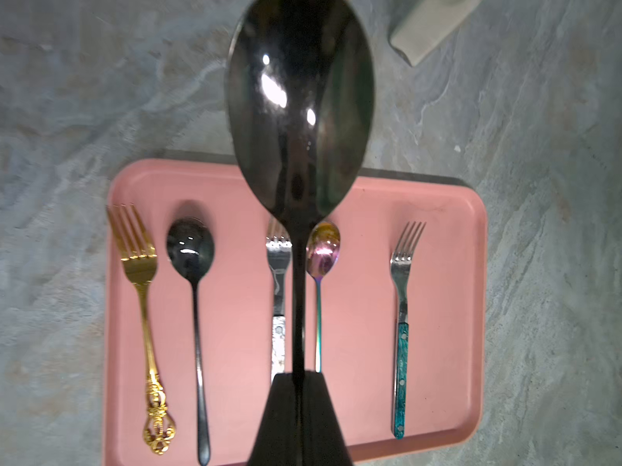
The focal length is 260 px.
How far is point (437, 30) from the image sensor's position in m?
0.254

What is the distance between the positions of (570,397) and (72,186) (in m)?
0.614

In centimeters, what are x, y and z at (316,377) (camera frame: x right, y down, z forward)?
(0.2, 4.7, 8.9)

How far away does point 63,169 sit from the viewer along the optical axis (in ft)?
0.693

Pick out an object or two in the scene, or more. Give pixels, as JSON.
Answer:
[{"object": "dark spoon", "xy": [299, 109]}]

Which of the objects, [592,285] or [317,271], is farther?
[592,285]

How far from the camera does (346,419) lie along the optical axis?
0.274 m

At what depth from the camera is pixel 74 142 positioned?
214 millimetres

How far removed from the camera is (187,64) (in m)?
0.238

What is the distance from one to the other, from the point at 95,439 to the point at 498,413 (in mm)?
431

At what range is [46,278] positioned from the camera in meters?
0.207

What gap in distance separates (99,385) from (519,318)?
0.463 meters

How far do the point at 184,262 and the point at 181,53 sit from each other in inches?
7.09

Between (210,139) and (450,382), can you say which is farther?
(450,382)

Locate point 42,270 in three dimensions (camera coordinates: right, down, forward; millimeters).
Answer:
(-225, 29, 206)

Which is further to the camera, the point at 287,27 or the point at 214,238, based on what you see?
the point at 214,238

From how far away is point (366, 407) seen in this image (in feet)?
0.920

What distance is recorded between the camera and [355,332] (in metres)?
0.278
